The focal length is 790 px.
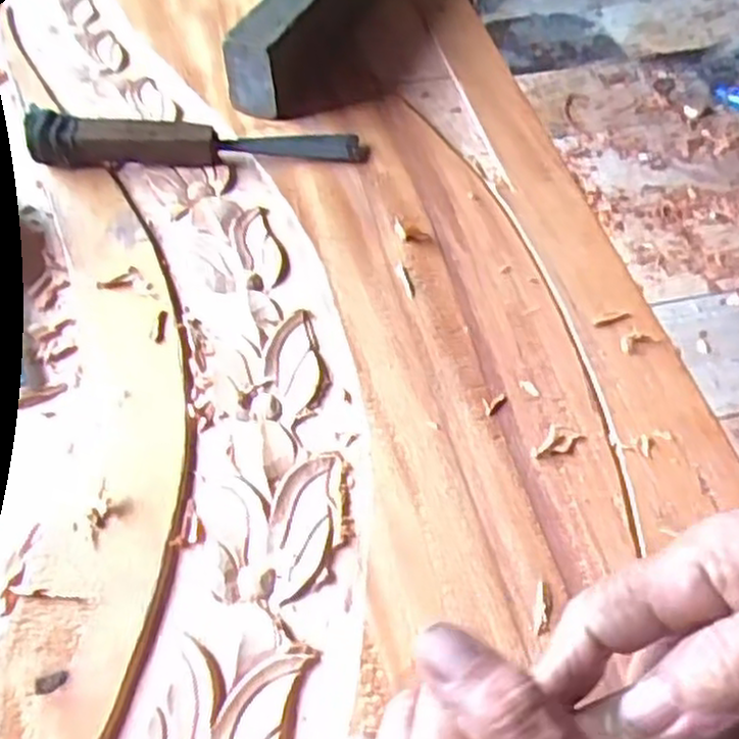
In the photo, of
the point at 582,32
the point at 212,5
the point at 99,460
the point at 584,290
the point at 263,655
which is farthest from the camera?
the point at 582,32

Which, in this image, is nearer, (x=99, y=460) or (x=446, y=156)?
(x=99, y=460)

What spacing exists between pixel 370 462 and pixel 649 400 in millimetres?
150

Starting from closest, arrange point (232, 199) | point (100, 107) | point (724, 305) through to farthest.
point (232, 199)
point (100, 107)
point (724, 305)

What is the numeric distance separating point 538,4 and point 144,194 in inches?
86.03

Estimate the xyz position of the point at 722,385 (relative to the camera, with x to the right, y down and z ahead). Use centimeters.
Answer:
(71.2, 3.2, 160.3)

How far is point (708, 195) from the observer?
195.5 cm

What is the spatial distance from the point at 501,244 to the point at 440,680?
12.30 inches

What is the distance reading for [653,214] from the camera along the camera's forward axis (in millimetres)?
1896

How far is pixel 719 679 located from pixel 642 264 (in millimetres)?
1668

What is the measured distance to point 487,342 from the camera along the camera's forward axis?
442 millimetres

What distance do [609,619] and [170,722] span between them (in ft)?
0.597

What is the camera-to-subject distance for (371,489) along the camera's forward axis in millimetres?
387

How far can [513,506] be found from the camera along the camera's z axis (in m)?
0.377

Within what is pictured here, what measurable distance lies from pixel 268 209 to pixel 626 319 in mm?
235

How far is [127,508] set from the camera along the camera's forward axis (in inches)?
15.05

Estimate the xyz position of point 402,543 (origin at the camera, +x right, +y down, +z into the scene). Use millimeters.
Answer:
(15, 81, 368)

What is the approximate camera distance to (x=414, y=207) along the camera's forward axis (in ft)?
1.672

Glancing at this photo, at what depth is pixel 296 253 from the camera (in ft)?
1.606

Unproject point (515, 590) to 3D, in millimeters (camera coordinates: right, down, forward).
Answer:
(65, 98, 351)

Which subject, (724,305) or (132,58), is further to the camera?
(724,305)

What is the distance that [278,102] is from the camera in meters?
0.562

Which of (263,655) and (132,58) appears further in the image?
(132,58)
